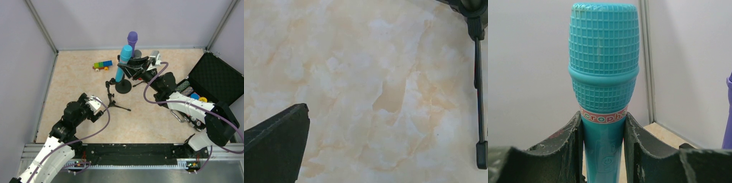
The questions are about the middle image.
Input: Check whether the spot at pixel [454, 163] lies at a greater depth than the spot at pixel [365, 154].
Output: no
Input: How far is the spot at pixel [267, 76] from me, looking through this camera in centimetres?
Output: 38.4
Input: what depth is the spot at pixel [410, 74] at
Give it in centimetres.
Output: 29.2
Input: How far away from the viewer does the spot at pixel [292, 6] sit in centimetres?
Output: 38.2
